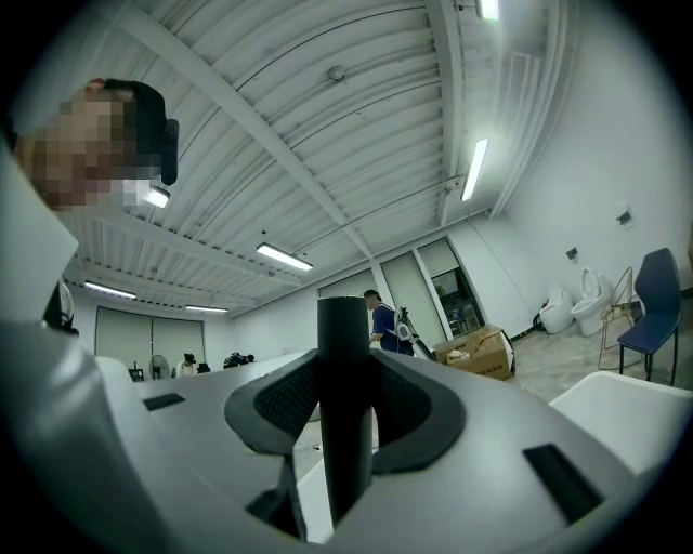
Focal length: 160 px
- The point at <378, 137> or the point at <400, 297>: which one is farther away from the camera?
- the point at <400, 297>
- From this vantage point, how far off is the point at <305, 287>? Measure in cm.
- 435 cm
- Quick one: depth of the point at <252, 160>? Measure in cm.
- 125 cm
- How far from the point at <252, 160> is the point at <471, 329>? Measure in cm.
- 443 cm
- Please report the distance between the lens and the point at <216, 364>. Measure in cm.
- 406 cm
